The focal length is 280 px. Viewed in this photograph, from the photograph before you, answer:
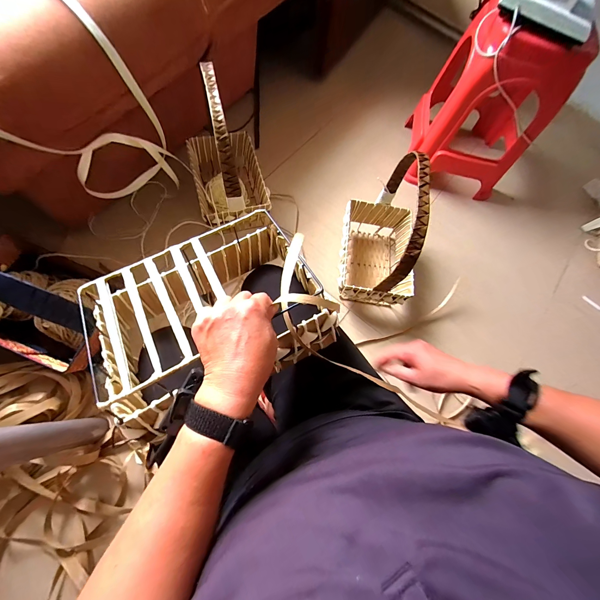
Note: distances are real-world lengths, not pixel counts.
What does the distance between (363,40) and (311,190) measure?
3.430 ft

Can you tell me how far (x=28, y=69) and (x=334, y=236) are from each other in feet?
2.87

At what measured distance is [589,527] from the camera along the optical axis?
17.2cm

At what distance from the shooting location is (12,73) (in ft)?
1.78

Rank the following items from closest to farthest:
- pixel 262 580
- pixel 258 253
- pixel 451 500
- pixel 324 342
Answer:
pixel 262 580 → pixel 451 500 → pixel 324 342 → pixel 258 253

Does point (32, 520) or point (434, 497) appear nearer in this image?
point (434, 497)

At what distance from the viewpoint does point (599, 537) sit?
0.17m

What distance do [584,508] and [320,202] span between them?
1.14 m

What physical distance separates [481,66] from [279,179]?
0.78m

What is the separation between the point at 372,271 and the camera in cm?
106.3

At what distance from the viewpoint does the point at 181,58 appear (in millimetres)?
793

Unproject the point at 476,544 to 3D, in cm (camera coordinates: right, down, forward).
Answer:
(11.6, 16.0, 18.1)

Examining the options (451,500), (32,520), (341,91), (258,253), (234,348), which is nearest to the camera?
(451,500)

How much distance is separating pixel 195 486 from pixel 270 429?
1.012 feet

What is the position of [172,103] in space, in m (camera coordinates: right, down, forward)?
(-0.516, -0.795, 1.114)

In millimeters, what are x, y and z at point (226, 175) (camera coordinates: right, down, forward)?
(-204, -344, 761)

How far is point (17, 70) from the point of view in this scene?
0.55m

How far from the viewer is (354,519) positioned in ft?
0.67

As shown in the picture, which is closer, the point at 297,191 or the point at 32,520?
the point at 32,520

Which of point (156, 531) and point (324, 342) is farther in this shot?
point (324, 342)

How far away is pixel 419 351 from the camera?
1.370 feet

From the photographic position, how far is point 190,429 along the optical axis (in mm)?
245

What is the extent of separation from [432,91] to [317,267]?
37.52 inches
